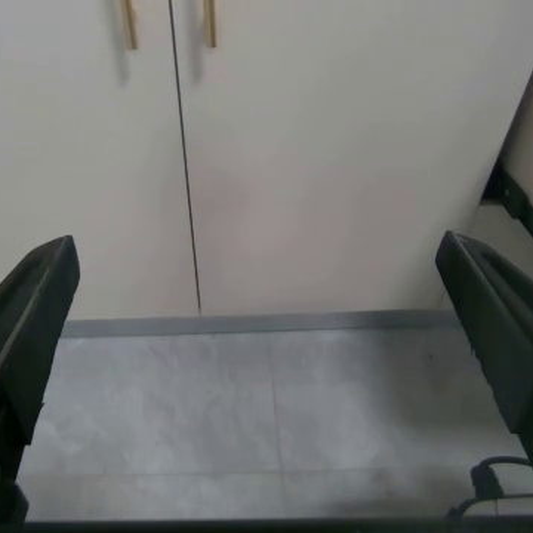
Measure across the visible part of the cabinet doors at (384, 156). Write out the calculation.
Real span: about 41.0 cm
Edge pixels: (187, 156), (495, 156)
Span in pixels = 495 - 187 = 308 px
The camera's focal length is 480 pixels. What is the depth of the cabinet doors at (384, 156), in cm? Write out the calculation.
Depth = focal length * real span / span in pixels = 480 * 41.0 / 308 = 63.9 cm
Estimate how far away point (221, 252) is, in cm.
73.4
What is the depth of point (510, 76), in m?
0.55
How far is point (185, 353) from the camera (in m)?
0.92
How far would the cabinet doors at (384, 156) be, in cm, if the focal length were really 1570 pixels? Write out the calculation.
Depth = focal length * real span / span in pixels = 1570 * 41.0 / 308 = 209.0 cm
